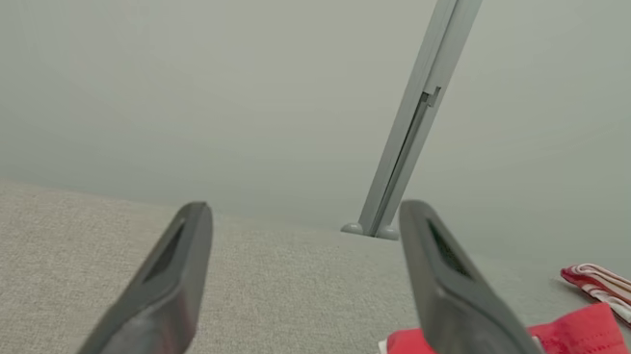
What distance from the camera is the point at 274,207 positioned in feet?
2.584

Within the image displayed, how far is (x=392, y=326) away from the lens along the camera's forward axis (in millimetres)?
360

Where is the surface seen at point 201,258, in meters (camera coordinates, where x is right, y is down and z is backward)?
(-0.022, 0.016, -0.095)

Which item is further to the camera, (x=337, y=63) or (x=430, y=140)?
(x=430, y=140)

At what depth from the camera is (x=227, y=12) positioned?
25.33 inches

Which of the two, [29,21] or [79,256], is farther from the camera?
[29,21]

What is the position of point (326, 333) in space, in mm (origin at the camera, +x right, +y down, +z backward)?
(8, 108, -332)

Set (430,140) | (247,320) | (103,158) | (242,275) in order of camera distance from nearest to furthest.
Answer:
(247,320)
(242,275)
(103,158)
(430,140)

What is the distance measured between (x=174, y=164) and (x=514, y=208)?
0.609 meters

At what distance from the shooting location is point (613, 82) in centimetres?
80.1

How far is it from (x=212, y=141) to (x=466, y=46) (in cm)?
42.6

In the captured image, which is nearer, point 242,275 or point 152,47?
point 242,275

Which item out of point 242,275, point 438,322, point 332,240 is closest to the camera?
point 438,322

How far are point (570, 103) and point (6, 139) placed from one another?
88.8 cm

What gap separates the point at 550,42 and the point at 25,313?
31.13 inches

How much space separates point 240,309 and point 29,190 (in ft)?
0.775

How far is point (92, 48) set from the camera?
62.8cm

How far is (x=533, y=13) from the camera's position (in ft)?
2.416

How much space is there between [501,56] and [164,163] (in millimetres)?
558

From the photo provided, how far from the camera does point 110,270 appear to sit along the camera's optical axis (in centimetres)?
33.7

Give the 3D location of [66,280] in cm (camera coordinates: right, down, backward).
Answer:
(-16.3, 6.9, -31.5)

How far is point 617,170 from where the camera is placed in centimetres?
87.5

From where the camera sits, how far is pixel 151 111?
2.232 feet
